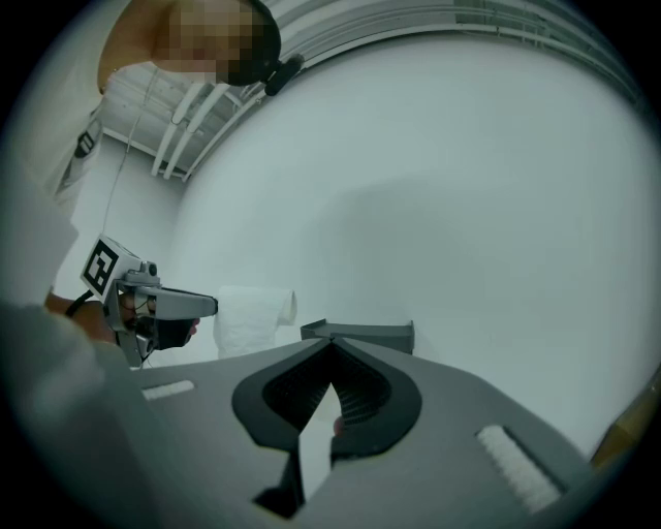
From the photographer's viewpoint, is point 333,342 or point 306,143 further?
point 306,143

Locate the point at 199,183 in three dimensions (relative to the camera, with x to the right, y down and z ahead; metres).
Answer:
(-1.206, -0.713, 1.085)

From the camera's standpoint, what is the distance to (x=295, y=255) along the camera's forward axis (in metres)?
0.384

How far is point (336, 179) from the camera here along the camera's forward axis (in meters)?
0.376

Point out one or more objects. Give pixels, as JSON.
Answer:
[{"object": "roll", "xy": [254, 316]}]

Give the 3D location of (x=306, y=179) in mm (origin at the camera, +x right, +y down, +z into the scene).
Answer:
(-76, -241, 423)

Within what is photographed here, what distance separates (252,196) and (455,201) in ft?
2.082

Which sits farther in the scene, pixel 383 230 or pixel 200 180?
pixel 200 180

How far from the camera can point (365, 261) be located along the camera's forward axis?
305mm

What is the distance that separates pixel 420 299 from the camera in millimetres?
249

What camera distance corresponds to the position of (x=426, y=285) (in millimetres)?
249

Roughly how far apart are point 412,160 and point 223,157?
4.241 feet

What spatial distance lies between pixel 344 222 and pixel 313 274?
13.6cm

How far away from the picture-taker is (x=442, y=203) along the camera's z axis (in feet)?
0.844

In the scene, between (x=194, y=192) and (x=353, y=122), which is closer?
(x=353, y=122)

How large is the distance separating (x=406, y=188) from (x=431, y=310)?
24.5 centimetres

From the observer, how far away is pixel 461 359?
196mm

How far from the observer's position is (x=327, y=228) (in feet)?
1.173
